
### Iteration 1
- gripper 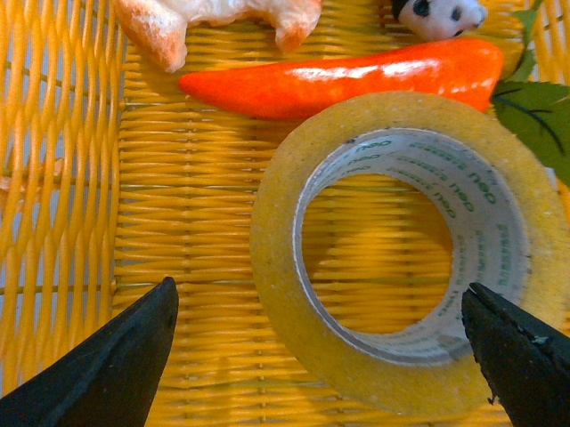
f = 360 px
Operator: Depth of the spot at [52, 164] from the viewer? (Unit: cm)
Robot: It's roughly 13.9 centimetres from the lens.

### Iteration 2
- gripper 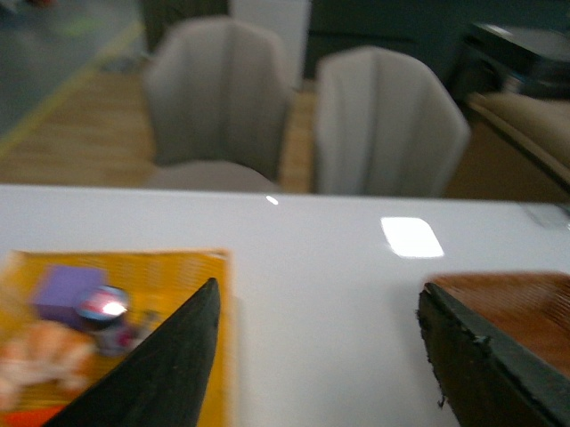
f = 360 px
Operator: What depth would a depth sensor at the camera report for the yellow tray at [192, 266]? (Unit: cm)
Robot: Around 45.6 centimetres.
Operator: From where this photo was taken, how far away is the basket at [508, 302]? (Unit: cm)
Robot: I'd estimate 49.8 centimetres.
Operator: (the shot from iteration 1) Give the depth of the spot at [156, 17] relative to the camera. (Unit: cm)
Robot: About 15.2 centimetres.
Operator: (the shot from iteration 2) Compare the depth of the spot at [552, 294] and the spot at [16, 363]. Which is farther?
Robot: The spot at [552, 294], it's more distant.
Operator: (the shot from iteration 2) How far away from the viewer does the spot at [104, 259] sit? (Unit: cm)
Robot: About 43.5 centimetres.
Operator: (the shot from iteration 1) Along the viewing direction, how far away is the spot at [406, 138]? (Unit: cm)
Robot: Roughly 12.8 centimetres from the viewpoint.
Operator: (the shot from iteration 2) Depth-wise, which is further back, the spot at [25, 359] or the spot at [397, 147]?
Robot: The spot at [397, 147], by depth.
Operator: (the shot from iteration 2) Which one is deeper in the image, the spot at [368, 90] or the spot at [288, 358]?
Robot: It's the spot at [368, 90].
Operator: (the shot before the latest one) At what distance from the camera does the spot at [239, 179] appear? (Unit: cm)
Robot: Somewhere near 17.1 centimetres.
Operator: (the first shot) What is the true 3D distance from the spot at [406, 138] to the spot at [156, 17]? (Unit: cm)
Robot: It's about 11.7 centimetres.
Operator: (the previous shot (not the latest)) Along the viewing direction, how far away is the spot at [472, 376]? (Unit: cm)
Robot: The spot at [472, 376] sits about 10.9 centimetres away.
